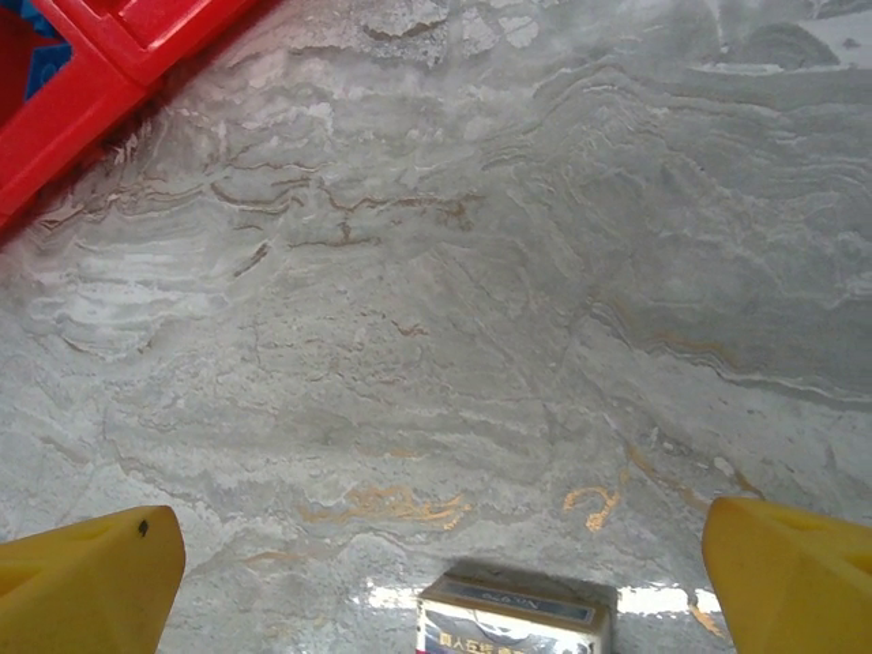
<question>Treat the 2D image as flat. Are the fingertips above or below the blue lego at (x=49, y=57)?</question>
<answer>below</answer>
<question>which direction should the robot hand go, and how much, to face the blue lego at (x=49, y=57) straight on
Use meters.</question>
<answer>0.214 to the left, then 0.083 up</answer>
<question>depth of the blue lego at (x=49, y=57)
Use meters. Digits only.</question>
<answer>0.290</answer>
